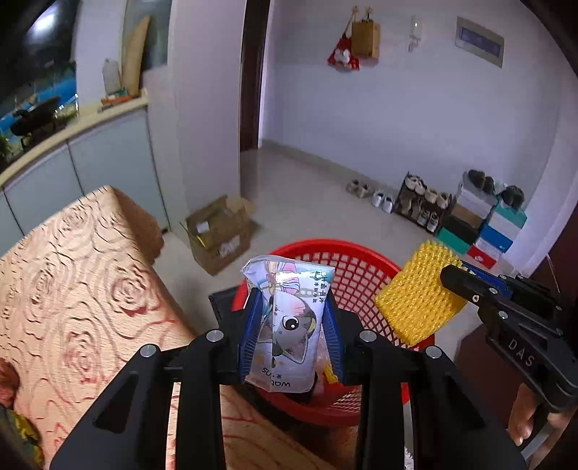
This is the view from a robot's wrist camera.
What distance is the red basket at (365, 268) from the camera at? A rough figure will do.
Roughly 0.27 m.
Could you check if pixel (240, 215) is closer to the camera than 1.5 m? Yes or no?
yes
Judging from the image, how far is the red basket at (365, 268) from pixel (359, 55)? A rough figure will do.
About 1.70 m.
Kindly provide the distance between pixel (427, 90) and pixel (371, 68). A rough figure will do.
Just about 0.45 m.
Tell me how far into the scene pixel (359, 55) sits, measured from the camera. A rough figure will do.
The depth is 1.15 m.
